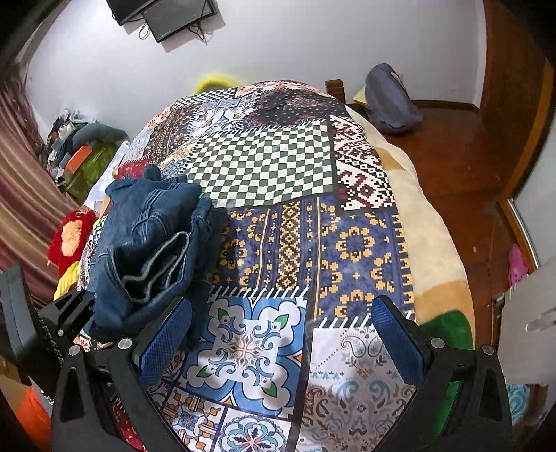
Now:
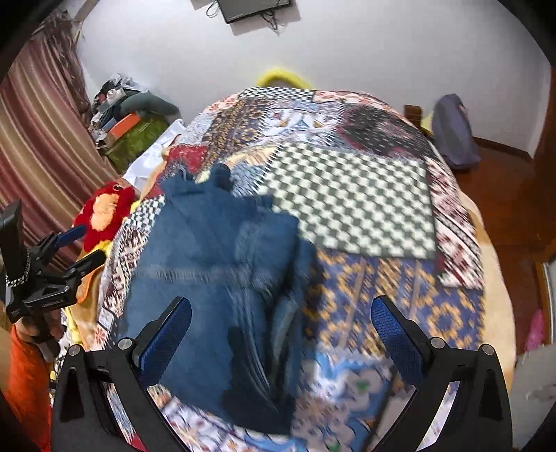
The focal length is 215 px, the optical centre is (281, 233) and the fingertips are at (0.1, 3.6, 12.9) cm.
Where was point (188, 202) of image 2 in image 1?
[123, 193]
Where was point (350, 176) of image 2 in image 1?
[256, 148]
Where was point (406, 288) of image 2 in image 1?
[308, 221]
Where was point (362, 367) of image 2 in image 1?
[279, 301]
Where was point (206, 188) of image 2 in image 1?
[135, 180]
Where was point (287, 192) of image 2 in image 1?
[203, 173]
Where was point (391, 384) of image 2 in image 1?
[310, 313]
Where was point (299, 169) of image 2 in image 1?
[214, 153]
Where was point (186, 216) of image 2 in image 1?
[120, 203]
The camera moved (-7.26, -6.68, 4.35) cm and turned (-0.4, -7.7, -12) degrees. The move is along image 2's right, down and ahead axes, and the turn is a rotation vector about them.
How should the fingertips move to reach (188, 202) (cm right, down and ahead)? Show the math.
Same point in image 1: (123, 193)
Lens distortion: too large to triangulate
Estimated depth ≈ 22.5 cm
Right of the camera ≈ -10.5 cm
Down from the camera ≈ -3.5 cm
Offset = (right, down, depth) - fingertips = (-10.5, -3.5, 22.5) - (0.1, 3.6, 12.9) = (-10.6, -7.1, 9.6) cm
Between the fingers? no
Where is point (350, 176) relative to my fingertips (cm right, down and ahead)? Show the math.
Same point in image 1: (256, 148)
Lens distortion: too large to triangulate
Estimated depth ≈ 32.4 cm
Right of the camera ≈ 11.1 cm
Down from the camera ≈ -9.2 cm
Offset = (right, down, depth) - fingertips = (11.1, -9.2, 32.4) - (0.1, 3.6, 12.9) = (11.0, -12.8, 19.5) cm
Between the fingers? no
